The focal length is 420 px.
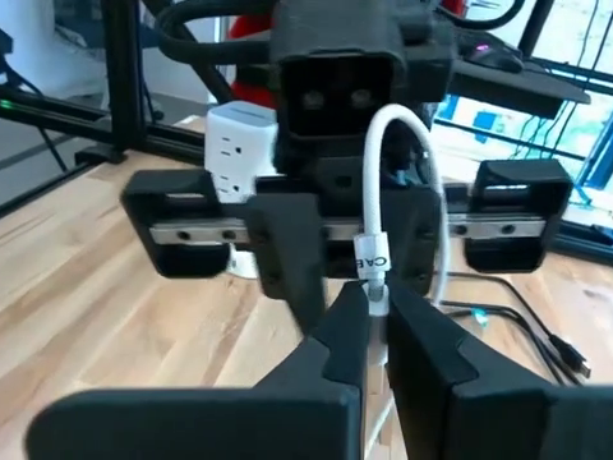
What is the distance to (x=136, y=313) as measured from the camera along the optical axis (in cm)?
34.9

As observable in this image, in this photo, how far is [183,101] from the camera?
283.1 cm

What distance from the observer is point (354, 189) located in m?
0.167

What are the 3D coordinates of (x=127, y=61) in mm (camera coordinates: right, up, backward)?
(-224, 211, -538)

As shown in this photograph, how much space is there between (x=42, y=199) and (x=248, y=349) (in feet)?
0.989

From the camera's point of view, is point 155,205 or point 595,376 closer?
point 155,205

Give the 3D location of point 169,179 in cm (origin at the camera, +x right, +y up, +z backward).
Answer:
(-5.4, 2.0, -17.0)

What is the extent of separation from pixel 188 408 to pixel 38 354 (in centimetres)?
33.0

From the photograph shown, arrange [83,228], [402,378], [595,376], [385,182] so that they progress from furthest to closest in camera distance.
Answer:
[83,228]
[595,376]
[385,182]
[402,378]

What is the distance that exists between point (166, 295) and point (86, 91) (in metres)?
2.858

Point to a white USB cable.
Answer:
(374, 192)

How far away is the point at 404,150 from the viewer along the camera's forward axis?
16.0cm

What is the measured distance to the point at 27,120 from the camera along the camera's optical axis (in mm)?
641

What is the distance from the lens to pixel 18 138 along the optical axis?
223.1cm

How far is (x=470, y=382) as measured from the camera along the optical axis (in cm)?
5.7

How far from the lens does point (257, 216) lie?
15.8 centimetres

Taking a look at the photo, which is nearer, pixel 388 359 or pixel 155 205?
pixel 388 359

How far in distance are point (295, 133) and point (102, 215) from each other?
0.369 m
